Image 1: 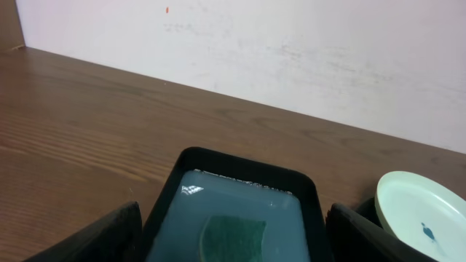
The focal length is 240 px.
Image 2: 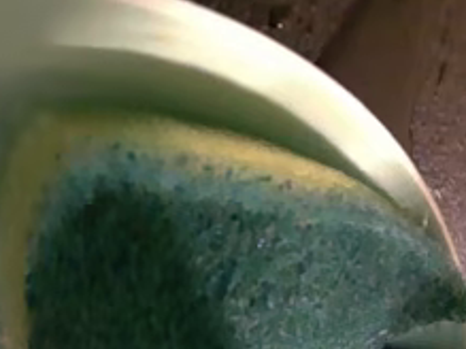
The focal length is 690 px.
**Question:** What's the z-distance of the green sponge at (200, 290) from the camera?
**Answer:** 6.8 cm

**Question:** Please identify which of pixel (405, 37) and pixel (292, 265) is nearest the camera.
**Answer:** Pixel (292, 265)

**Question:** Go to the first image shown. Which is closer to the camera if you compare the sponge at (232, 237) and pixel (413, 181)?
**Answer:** The sponge at (232, 237)

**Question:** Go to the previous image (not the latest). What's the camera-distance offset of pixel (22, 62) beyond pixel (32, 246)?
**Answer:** 28.1 cm

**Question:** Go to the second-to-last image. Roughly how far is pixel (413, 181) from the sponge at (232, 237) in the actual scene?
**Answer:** 32.8 cm

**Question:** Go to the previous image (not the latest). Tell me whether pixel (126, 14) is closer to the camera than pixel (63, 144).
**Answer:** No

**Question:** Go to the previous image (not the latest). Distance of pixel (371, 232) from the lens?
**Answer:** 6.9 cm

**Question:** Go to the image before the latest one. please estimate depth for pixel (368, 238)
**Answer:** 6.8 cm

